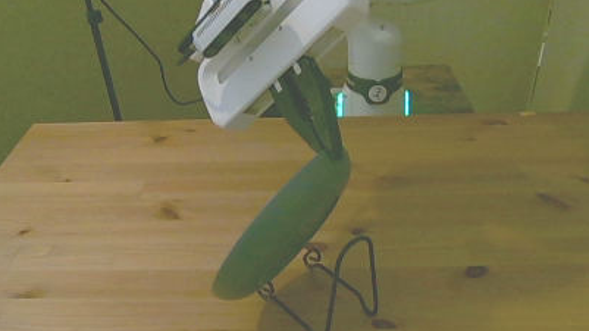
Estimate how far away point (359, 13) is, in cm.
51.9
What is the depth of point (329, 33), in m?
0.541
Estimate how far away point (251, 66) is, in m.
0.565
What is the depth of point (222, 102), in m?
0.589
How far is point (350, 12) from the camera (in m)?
0.511
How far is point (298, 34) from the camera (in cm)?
52.9
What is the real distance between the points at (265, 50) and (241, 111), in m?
0.071
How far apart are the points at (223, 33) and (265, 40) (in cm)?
5.7
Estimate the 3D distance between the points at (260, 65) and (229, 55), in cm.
4.8
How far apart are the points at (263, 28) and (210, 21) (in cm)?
5.7
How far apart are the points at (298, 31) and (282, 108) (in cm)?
7.3
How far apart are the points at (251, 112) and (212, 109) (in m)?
0.042
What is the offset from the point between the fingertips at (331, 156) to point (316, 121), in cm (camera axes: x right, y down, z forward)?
-1.4, -3.2, -0.2
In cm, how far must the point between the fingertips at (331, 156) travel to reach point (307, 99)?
5.8
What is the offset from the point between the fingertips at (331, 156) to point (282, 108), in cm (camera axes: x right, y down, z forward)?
-4.5, -4.7, 2.4
